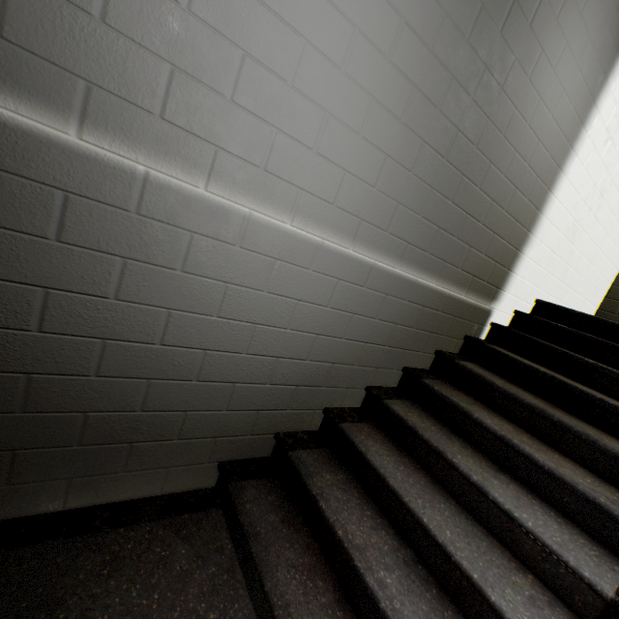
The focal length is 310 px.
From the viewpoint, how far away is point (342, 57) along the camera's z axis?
128cm

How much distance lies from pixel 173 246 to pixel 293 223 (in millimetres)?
532

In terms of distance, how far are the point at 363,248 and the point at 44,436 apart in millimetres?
1653

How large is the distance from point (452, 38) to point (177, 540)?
272 cm

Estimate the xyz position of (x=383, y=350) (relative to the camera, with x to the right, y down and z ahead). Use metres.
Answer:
(0.50, 0.28, 2.11)

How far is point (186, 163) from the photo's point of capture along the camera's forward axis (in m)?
1.14

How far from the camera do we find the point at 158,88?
102 cm

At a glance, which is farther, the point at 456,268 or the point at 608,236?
the point at 608,236

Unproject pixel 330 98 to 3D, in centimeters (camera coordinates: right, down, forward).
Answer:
(9, -90, 132)

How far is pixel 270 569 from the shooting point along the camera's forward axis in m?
1.27

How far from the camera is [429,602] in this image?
47.2 inches

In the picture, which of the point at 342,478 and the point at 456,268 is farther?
the point at 456,268

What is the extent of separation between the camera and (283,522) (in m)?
1.50

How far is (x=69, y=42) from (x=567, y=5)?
260 cm

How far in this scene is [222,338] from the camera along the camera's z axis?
1464mm

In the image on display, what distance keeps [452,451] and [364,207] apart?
139cm

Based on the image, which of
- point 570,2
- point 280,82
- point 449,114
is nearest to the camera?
point 280,82

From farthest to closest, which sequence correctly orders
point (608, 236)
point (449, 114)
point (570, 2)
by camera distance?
point (608, 236) → point (570, 2) → point (449, 114)

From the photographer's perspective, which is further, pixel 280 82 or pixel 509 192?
pixel 509 192

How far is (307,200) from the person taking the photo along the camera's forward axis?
1.43 meters

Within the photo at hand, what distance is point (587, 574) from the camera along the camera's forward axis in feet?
3.76

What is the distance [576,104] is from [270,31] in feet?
7.80

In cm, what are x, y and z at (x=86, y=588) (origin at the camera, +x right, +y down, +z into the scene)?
(-83, 103, 115)
